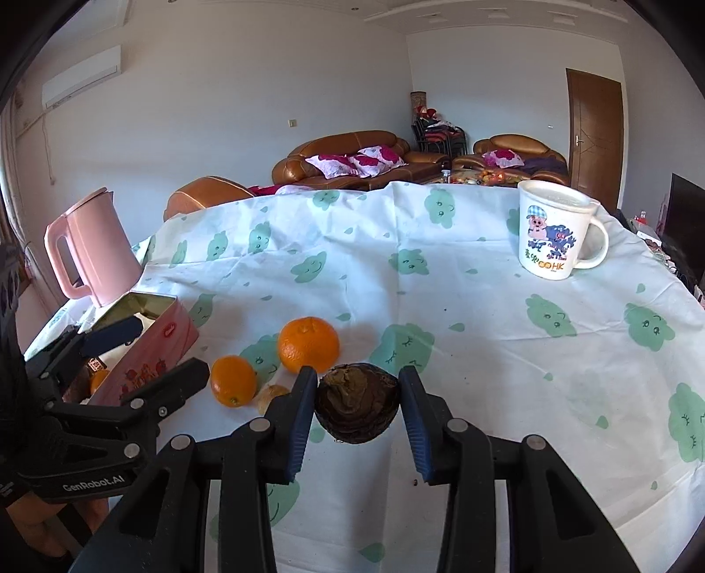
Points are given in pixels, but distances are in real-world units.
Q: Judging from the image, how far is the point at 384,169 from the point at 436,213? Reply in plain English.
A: approx 260.1 cm
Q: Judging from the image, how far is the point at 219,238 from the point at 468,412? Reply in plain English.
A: approx 46.1 cm
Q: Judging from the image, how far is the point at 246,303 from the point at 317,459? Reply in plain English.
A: approx 20.0 cm
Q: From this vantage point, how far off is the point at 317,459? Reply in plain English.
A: 14.3 cm from the camera.
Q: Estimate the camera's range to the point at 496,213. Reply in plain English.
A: Approximately 33.0 cm.
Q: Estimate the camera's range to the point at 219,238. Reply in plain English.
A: Looks like 43.1 cm.
